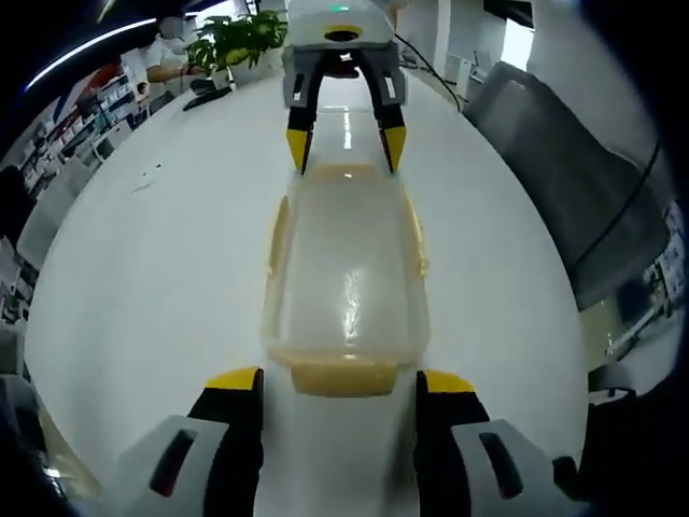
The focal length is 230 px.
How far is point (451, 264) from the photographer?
171 mm

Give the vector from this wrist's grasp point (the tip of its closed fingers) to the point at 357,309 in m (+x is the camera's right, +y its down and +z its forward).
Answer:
(0.014, -0.021, 0.031)

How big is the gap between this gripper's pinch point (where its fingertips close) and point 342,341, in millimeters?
20

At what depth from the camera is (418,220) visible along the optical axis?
19.2 centimetres

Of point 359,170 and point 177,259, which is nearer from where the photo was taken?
point 177,259

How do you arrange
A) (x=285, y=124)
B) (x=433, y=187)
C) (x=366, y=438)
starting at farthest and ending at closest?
(x=285, y=124) → (x=433, y=187) → (x=366, y=438)

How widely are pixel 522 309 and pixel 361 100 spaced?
0.43m

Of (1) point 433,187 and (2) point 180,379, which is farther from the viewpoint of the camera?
(1) point 433,187

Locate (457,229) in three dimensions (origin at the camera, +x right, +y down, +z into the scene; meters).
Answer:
(0.107, -0.034, 0.189)

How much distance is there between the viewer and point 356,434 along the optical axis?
0.11 m

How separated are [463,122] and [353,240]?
367 millimetres

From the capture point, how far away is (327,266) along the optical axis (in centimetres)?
17.3

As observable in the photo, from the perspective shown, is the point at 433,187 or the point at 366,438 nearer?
the point at 366,438

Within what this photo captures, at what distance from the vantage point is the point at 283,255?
17.9cm

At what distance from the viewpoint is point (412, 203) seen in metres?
0.20

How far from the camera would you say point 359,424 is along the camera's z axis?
0.382ft

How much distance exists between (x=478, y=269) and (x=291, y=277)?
0.15m

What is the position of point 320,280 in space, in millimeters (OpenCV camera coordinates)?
(-16, 10, 167)

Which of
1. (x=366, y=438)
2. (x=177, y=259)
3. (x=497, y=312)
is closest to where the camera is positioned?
(x=366, y=438)

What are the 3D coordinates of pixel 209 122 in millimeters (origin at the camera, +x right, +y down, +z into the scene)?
(-291, -319, 364)

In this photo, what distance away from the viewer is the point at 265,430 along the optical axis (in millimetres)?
114

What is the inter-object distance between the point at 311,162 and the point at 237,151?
12.6 cm

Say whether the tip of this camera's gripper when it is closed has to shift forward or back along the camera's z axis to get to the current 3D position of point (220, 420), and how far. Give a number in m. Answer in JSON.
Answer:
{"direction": "back", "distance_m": 0.063}

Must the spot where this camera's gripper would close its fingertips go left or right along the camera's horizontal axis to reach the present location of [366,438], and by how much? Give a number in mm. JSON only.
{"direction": "right", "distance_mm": 18}

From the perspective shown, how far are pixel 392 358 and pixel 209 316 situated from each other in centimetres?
13.9

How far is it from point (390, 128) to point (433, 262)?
0.12 metres

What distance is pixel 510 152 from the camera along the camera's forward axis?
0.31 m
